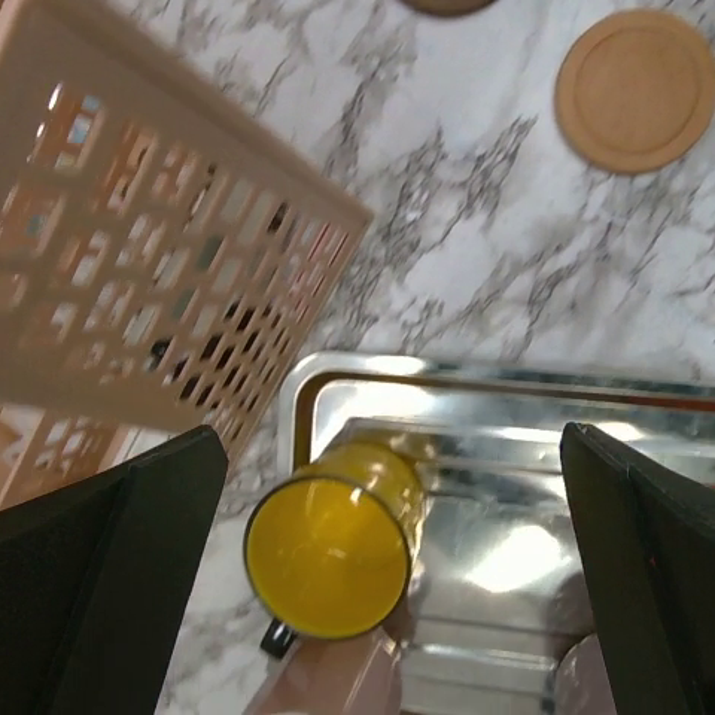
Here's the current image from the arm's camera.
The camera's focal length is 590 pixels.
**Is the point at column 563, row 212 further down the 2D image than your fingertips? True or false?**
false

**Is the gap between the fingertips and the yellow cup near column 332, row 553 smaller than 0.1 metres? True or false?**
false

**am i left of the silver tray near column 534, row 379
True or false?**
true

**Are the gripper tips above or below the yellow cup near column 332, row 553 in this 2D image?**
above

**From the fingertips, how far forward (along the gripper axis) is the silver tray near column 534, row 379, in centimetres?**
roughly 14.0 centimetres

